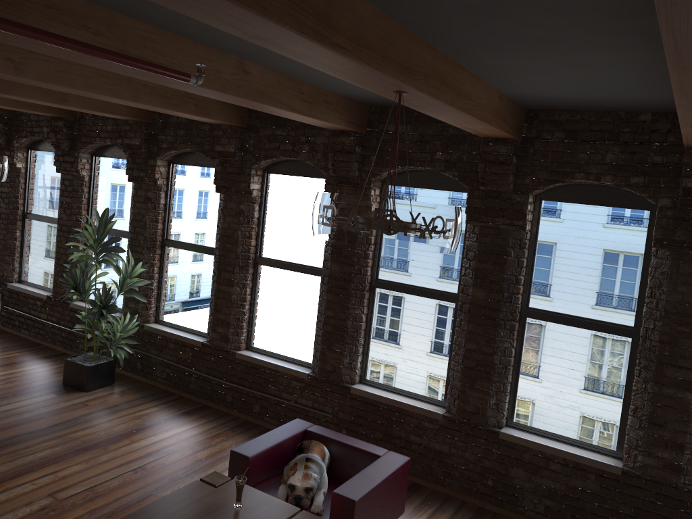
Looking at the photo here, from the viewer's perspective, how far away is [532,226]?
16.6 feet

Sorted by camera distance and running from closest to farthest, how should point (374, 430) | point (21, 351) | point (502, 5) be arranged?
point (502, 5) < point (374, 430) < point (21, 351)

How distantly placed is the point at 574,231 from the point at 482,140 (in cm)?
106

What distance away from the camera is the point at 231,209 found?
658 cm

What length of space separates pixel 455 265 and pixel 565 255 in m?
0.97

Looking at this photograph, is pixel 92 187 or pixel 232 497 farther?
pixel 92 187

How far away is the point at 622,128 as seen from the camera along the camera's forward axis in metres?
4.54

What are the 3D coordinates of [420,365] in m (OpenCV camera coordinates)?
(0.70, 1.25, 5.62)

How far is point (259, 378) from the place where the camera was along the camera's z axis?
21.0 feet

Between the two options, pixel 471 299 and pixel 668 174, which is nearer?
pixel 668 174

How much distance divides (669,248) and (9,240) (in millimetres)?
8556

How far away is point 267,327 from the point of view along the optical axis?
655cm

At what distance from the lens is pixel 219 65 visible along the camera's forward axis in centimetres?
391

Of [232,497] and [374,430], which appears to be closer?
[232,497]

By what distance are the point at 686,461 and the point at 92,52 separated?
4.69 metres

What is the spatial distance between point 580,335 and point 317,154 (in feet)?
9.61

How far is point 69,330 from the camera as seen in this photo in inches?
315

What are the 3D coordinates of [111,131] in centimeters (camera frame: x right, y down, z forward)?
(-295, -126, 753)

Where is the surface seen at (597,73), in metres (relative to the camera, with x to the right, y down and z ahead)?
(1.45, -0.91, 3.44)

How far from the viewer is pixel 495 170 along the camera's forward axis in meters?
4.85

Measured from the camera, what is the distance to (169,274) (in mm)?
7313

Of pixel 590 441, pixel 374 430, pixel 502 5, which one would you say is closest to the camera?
pixel 502 5

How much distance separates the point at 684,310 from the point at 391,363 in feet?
8.43
